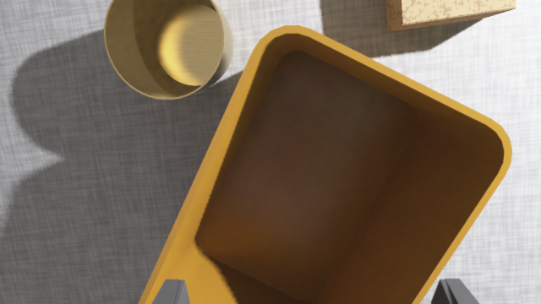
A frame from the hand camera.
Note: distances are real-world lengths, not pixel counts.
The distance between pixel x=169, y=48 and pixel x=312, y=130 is 119 millimeters.
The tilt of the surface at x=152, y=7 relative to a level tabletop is 83°.
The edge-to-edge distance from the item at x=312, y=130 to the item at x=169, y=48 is 22 millimeters.
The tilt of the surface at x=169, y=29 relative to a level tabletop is 0°.
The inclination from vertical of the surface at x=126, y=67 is 2°.
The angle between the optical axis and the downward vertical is 13°.
